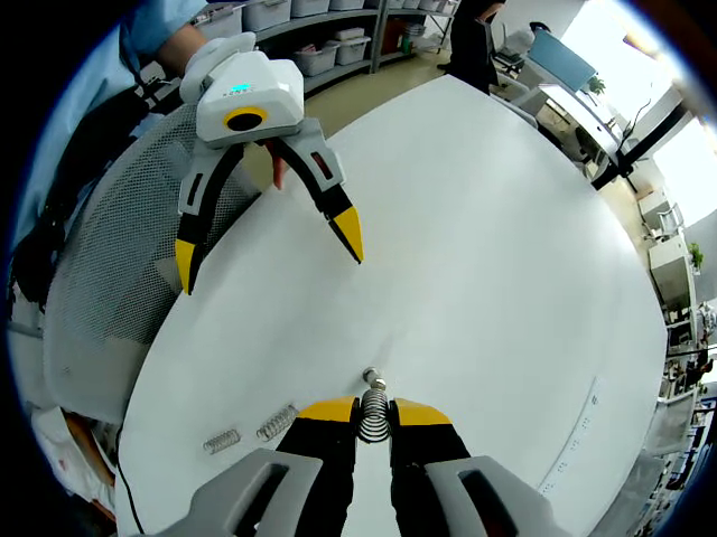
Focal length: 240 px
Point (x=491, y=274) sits 0.262 m from the camera.
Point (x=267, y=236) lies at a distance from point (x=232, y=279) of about 0.061 m.
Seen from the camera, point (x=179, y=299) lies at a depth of 0.216 m.
